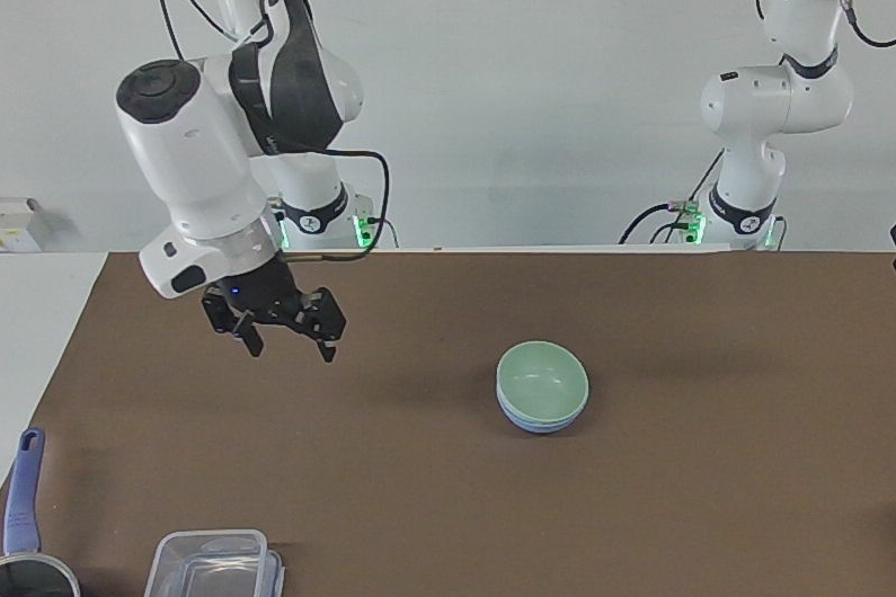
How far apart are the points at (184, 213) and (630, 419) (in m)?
0.662
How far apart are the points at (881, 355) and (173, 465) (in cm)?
110.3
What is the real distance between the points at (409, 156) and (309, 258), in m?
0.586
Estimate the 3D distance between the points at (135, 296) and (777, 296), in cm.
109.6
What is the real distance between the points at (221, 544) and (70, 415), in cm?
34.0
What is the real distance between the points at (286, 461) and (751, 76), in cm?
94.0
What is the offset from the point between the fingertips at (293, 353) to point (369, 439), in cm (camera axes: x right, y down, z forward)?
4.7, 11.9, 18.8
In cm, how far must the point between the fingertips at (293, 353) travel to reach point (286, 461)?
23.1
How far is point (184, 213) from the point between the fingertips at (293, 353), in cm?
24.6
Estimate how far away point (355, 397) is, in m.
1.059
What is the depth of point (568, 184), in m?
1.905
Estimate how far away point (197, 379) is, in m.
1.074
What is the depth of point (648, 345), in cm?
113.4
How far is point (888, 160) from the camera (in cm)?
187.1
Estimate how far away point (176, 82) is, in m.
0.556
